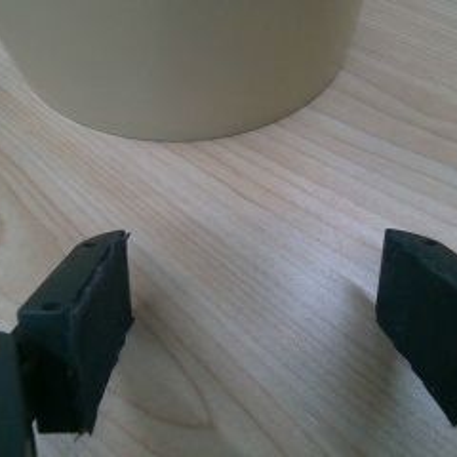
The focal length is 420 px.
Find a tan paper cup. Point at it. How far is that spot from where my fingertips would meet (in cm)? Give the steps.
Where the fingertips would meet: at (252, 252), depth ≈ 11.2 cm
Tan paper cup: at (172, 71), depth ≈ 11.1 cm
Ahead = object depth - fingertip depth = 11.1 - 11.2 = -0.1 cm
Right of the fingertips ≈ -2.2 cm
Down from the fingertips ≈ -4.9 cm
Total distance = √(ahead² + right² + down²) = √((-0.1)² + (-2.2)² + (-4.9)²) = 5.4 cm
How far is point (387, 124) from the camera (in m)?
0.140
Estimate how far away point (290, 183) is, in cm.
12.7
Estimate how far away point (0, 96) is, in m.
0.146
